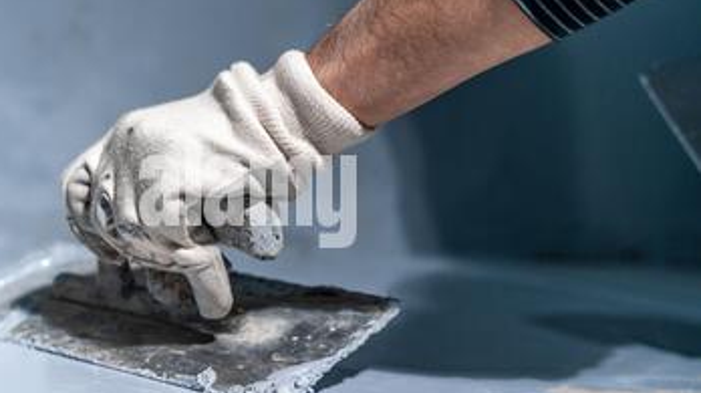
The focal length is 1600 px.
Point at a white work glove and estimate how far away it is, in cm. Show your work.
Location: (204, 172)
Opposite edges: (87, 244), (329, 95)
Size in the image = √((329 - 87)² + (244 - 95)²) = 284 px
True size ≈ 17.3 cm
Distance from the camera = focal length × true size / size in the image = 1600 × 17.3 / 284 = 97.5 cm
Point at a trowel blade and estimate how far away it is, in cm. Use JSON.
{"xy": [180, 345], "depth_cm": 101.8}
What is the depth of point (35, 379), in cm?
97.9
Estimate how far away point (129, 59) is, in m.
1.311
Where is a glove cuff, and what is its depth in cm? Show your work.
Location: (313, 107)
Opposite edges: (276, 61), (347, 148)
Size in the image = √((347 - 276)² + (148 - 61)²) = 112 px
True size ≈ 6.7 cm
Distance from the camera = focal length × true size / size in the image = 1600 × 6.7 / 112 = 95.7 cm
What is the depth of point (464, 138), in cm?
129.4
